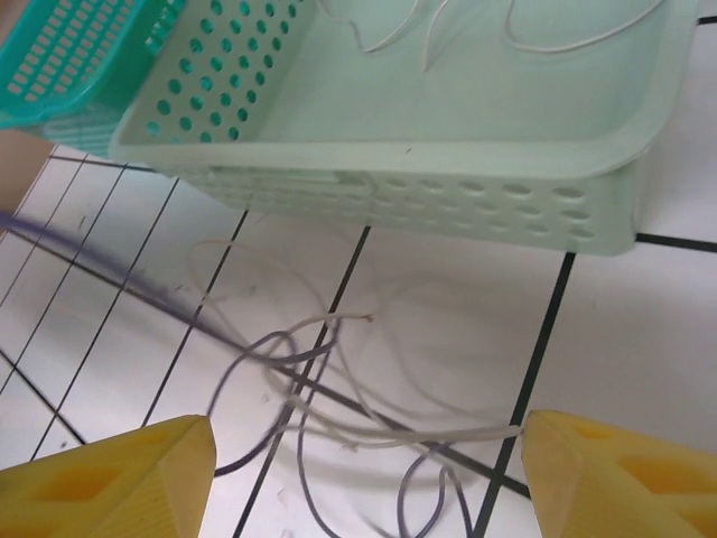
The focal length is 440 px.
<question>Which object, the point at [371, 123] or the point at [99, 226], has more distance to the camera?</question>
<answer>point at [99, 226]</answer>
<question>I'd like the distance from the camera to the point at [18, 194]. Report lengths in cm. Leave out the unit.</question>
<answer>54.3</answer>
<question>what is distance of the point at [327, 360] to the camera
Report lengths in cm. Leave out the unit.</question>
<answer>21.4</answer>
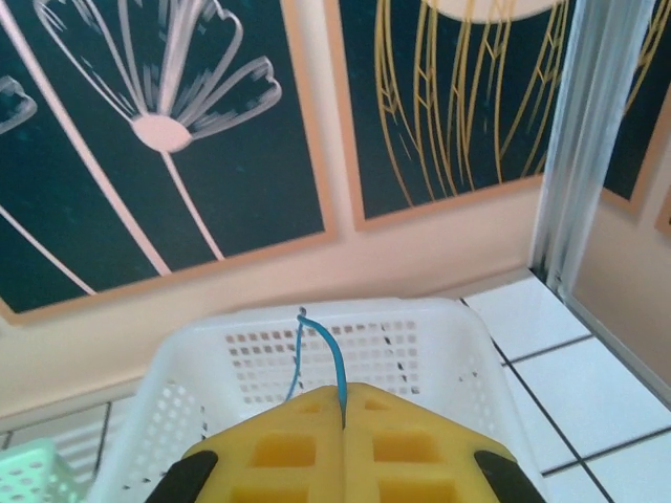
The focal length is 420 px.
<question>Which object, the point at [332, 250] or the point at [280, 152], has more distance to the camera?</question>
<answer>point at [332, 250]</answer>
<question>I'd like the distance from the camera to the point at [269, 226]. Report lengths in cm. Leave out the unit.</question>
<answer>40.6</answer>
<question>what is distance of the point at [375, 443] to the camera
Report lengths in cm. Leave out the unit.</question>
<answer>6.8</answer>
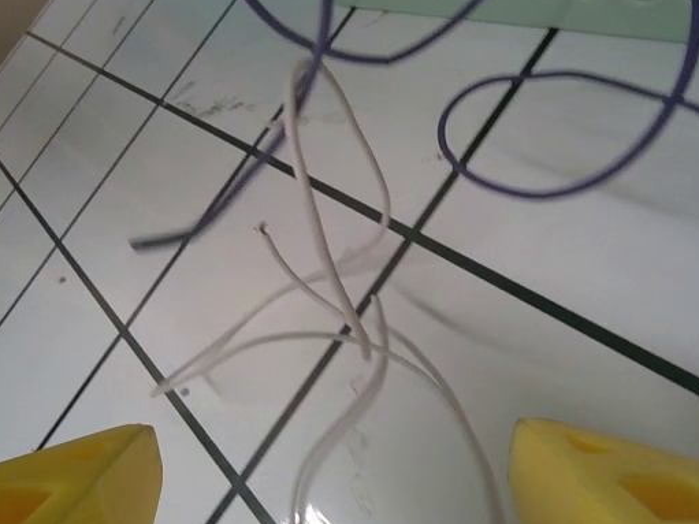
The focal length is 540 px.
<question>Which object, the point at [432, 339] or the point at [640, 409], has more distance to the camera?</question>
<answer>point at [432, 339]</answer>
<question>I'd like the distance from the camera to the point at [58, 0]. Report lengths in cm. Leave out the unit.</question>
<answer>48.4</answer>
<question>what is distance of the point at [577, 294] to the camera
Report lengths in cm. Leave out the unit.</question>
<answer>14.7</answer>
